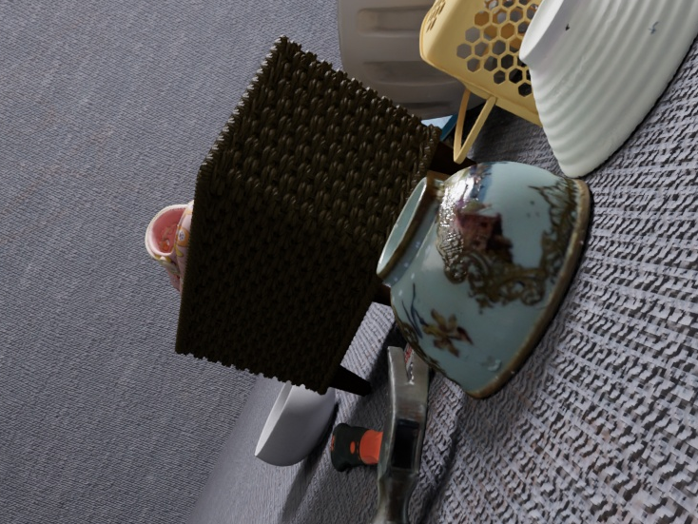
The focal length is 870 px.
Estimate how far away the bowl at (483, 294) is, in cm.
56.8
